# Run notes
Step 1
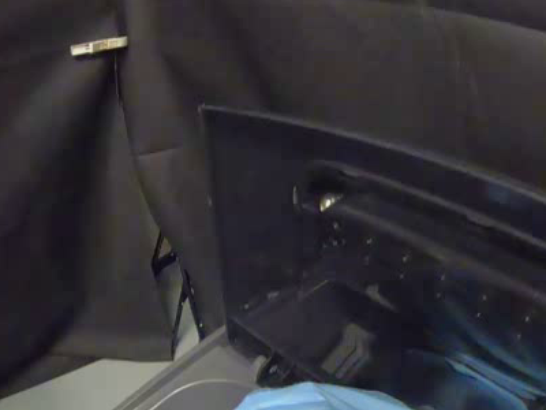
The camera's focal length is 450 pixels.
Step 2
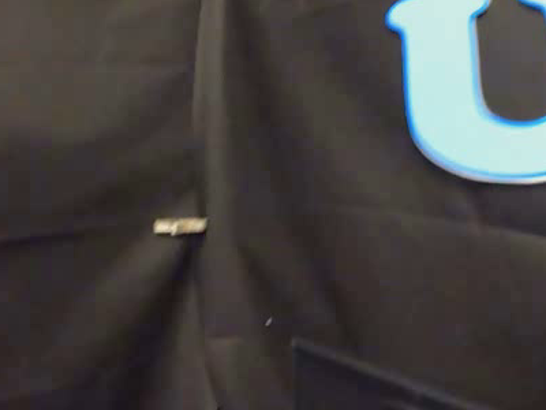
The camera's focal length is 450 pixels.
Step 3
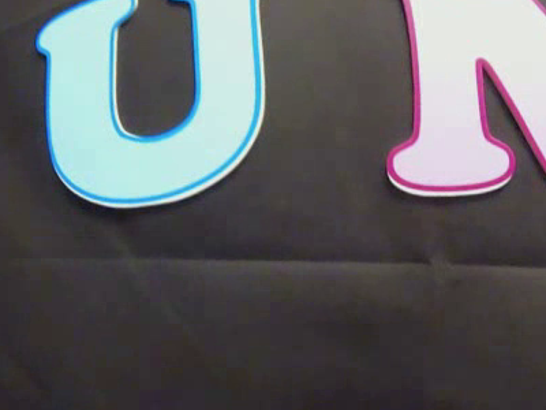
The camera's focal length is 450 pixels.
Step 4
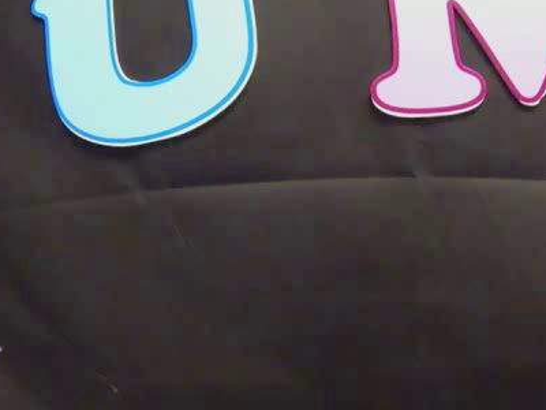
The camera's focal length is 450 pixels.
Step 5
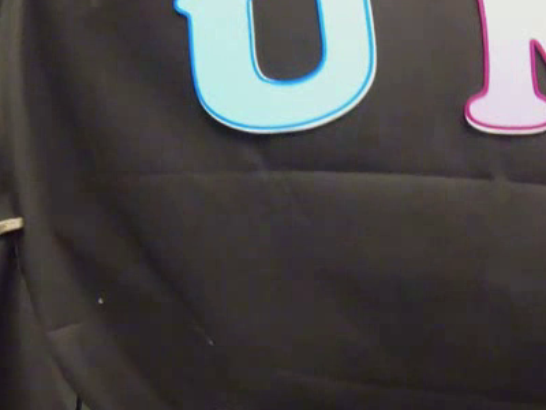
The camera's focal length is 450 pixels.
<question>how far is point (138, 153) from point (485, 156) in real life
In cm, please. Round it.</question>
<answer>My estimate is 55cm.</answer>
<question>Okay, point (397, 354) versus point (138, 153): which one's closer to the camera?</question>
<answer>Point (397, 354) is closer to the camera.</answer>
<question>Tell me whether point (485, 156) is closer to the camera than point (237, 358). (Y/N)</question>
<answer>Y.</answer>
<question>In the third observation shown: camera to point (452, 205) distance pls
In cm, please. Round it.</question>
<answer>Somewhere near 38cm.</answer>
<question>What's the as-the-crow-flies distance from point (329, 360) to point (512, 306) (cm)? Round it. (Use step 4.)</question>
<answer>They're about 24cm apart.</answer>
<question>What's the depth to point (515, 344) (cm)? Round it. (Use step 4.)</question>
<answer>Looks like 45cm.</answer>
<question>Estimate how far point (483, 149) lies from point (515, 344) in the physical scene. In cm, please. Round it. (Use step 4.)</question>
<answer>Somewhere around 27cm.</answer>
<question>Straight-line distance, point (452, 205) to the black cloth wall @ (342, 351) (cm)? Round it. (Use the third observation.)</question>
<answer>approx 20cm</answer>
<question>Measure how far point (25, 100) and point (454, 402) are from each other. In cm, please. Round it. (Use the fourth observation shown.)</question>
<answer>It's about 75cm.</answer>
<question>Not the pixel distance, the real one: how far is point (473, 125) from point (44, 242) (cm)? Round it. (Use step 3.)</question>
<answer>Best guess: 51cm.</answer>
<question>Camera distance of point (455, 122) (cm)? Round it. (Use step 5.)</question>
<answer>Roughly 54cm.</answer>
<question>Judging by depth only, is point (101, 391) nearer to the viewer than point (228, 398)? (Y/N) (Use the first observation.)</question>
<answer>N.</answer>
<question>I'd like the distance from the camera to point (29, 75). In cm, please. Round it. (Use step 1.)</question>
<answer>The camera is 73cm from point (29, 75).</answer>
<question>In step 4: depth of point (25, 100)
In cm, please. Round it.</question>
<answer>Approximately 55cm.</answer>
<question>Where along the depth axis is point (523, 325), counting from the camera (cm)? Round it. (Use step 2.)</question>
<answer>Around 47cm.</answer>
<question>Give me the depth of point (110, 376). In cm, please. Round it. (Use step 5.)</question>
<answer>Roughly 90cm from the viewpoint.</answer>
